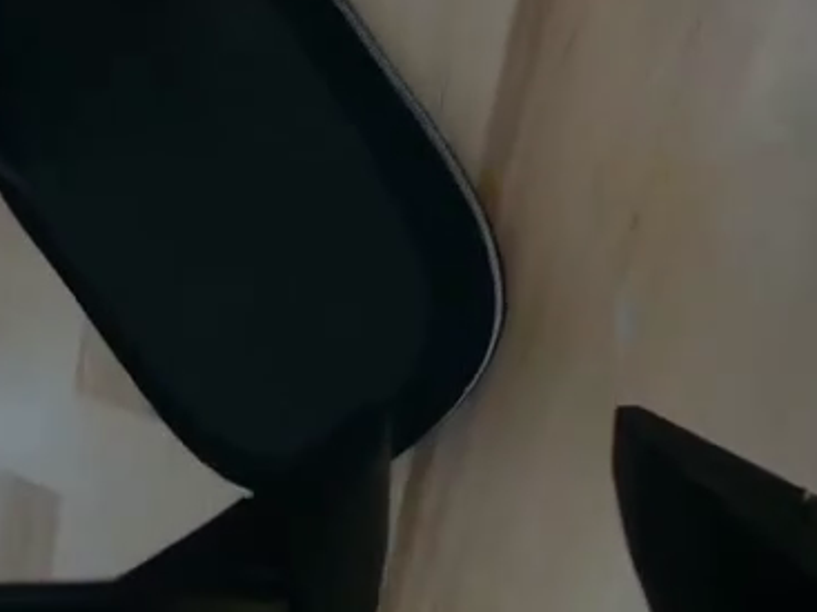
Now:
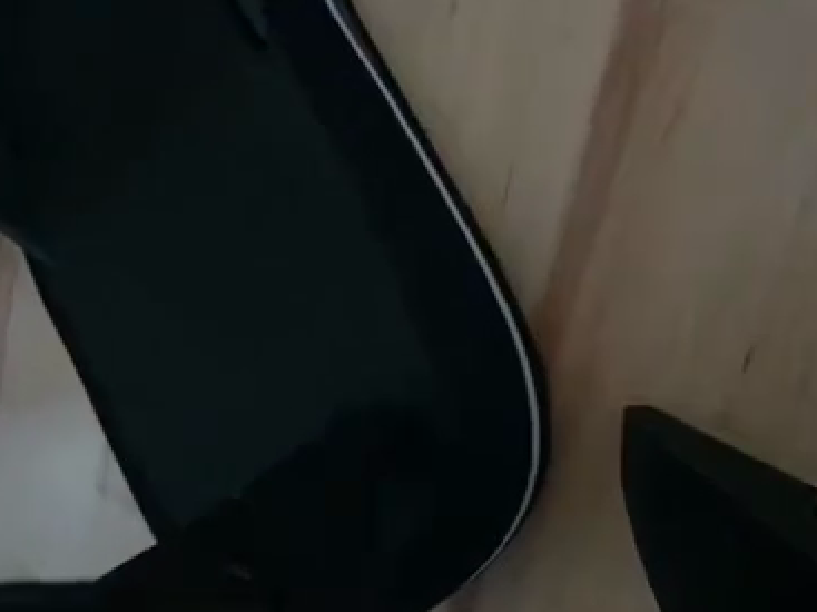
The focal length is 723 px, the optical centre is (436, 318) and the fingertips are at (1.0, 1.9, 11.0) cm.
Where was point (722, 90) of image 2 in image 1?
[607, 13]
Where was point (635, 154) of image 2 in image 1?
[545, 62]
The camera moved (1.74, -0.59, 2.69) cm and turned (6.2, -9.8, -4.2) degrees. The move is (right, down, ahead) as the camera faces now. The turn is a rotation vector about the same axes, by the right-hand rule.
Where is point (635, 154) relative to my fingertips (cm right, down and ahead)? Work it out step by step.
Same point in image 1: (545, 62)
Lens distortion: small
With the camera's turn undone = (545, 62) rotated by (-6.2, 9.8, 4.2) degrees = (687, 151)
Shift in x = 687 - 635 = 52 px
Pixels from centre = 687 - 436 = 251 px
Depth = (focal length * move right - pixels from centre * move ahead) / shift = (723 * 1.74 - 251 * 2.69) / 52 = (1258.02 - 675.19) / 52 = 582.83 / 52 = 11.2 cm
Right of the camera = (x - centre x) * depth / focal length = (635 - 436) * 11.2 / 723 = 3.1 cm
Down from the camera = (y - centre y) * depth / focal length = (154 - 318) * 11.2 / 723 = -2.5 cm
Offset = (right, down, depth) - fingertips = (3.1, -2.5, 11.2) - (1.0, 1.9, 11.0) = (2.1, -4.4, 0.2) cm
Between the fingers? no
